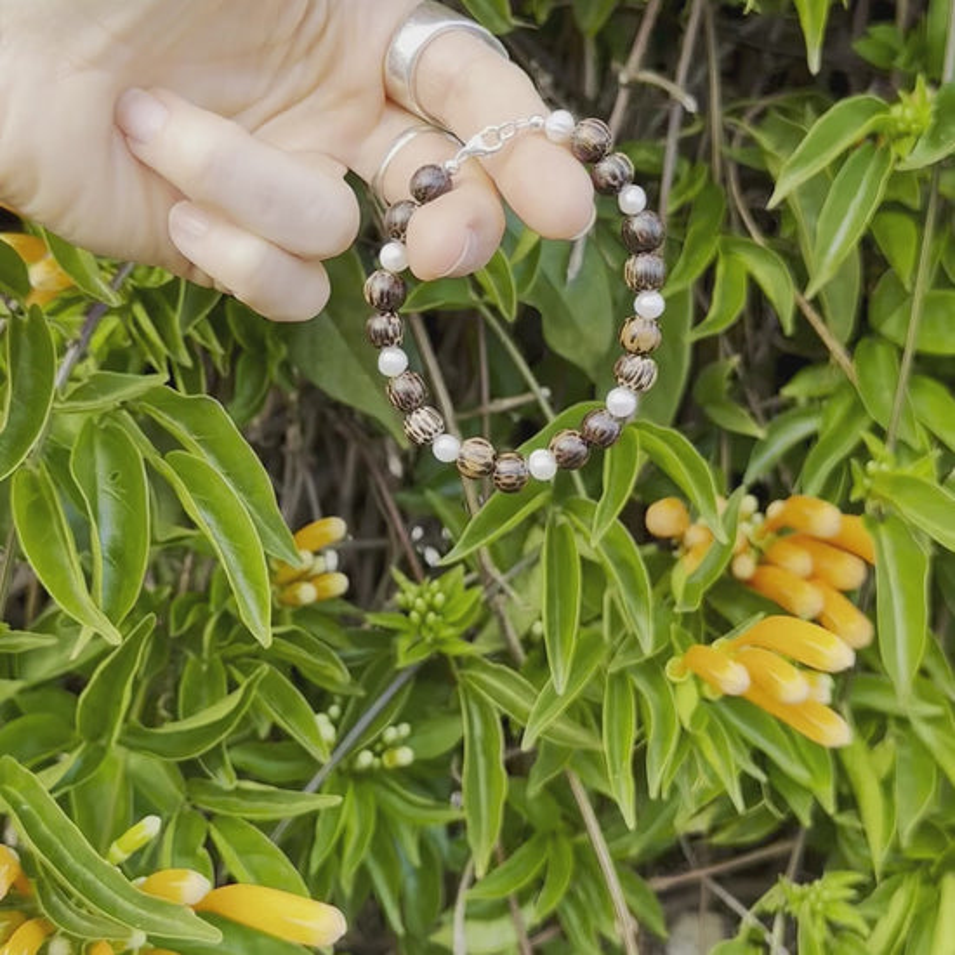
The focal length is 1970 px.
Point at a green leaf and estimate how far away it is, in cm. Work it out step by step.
Position in the image: (113, 513)
Opposite edges: (103, 421), (122, 619)
Size in the image = sqrt((122 - 103)^2 + (619 - 421)^2) = 199 px
Actual size ≈ 4.2 cm
Depth = focal length * actual size / size in the image = 1970 * 4.2 / 199 = 41.6 cm
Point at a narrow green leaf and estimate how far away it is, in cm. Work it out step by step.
Position in the image: (228, 537)
Opposite edges: (186, 452), (271, 639)
Size in the image = sqrt((271 - 186)^2 + (639 - 452)^2) = 205 px
Actual size ≈ 4.3 cm
Depth = focal length * actual size / size in the image = 1970 * 4.3 / 205 = 41.3 cm
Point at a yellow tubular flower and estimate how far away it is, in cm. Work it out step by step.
Position in the image: (797, 643)
Opposite edges: (726, 641), (855, 657)
Size in the image = sqrt((855 - 726)^2 + (657 - 641)^2) = 130 px
Actual size ≈ 3.0 cm
Depth = focal length * actual size / size in the image = 1970 * 3.0 / 130 = 45.5 cm
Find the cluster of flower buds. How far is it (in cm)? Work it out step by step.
Position in the image: (797, 584)
Opposite edges: (754, 499), (816, 742)
Size in the image = sqrt((816 - 754)^2 + (742 - 499)^2) = 251 px
Actual size ≈ 5.9 cm
Depth = focal length * actual size / size in the image = 1970 * 5.9 / 251 = 46.3 cm
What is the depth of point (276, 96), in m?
0.441
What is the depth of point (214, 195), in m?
0.397
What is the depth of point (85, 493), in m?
0.414
